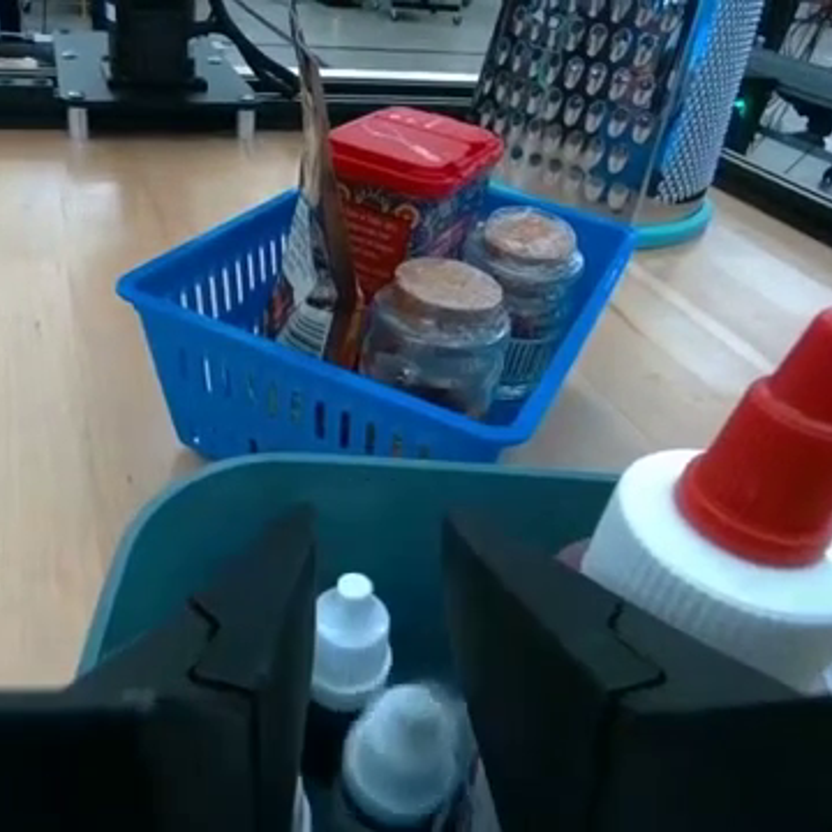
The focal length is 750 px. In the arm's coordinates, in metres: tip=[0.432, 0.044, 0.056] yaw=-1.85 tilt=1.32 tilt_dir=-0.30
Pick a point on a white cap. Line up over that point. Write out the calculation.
White cap: at (352, 620)
Where the gripper would land: (365, 674)
Offset right in the image ~ -0.003 m
Offset up in the image ~ 0.006 m
Image right, in the arm's axes = (cos(yaw), sin(yaw)) = (cos(-1.85), sin(-1.85)) = (-0.276, -0.961)
Image up, in the arm's axes = (-sin(yaw), cos(yaw)) = (0.961, -0.276)
Move = offset right * image right + offset up * image up = -0.003 * (-0.276, -0.961) + 0.006 * (0.961, -0.276) = (0.007, 0.001) m
Goal = tip + move = (0.432, 0.044) + (0.007, 0.001) = (0.439, 0.045) m
Length of the move = sqrt(0.007**2 + 0.001**2) = 0.007 m
Lined up already (within 0.02 m)? 0.007 < 0.02, so yes
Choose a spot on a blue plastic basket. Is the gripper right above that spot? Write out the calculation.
Blue plastic basket: at (260, 396)
Where the gripper would land: (365, 674)
Offset right in the image ~ -0.024 m
Offset up in the image ~ 0.083 m
Image right, in the arm's axes = (cos(yaw), sin(yaw)) = (cos(-1.85), sin(-1.85)) = (-0.276, -0.961)
Image up, in the arm's axes = (-sin(yaw), cos(yaw)) = (0.961, -0.276)
Move = offset right * image right + offset up * image up = -0.024 * (-0.276, -0.961) + 0.083 * (0.961, -0.276) = (0.086, 0.000) m
Goal = tip + move = (0.432, 0.044) + (0.086, 0.000) = (0.518, 0.044) m
Length of the move = sqrt(0.086**2 + 0.000**2) = 0.086 m
Lined up (within 0.02 m)? 0.086 >= 0.02, so no
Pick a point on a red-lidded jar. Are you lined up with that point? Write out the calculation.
Red-lidded jar: at (414, 158)
Where the gripper would land: (365, 674)
Offset right in the image ~ 0.017 m
Offset up in the image ~ 0.146 m
Image right, in the arm's axes = (cos(yaw), sin(yaw)) = (cos(-1.85), sin(-1.85)) = (-0.276, -0.961)
Image up, in the arm's axes = (-sin(yaw), cos(yaw)) = (0.961, -0.276)
Move = offset right * image right + offset up * image up = 0.017 * (-0.276, -0.961) + 0.146 * (0.961, -0.276) = (0.136, -0.057) m
Goal = tip + move = (0.432, 0.044) + (0.136, -0.057) = (0.568, -0.013) m
Length of the move = sqrt(0.136**2 + (-0.057)**2) = 0.147 m
Lined up (within 0.02 m)? 0.147 >= 0.02, so no
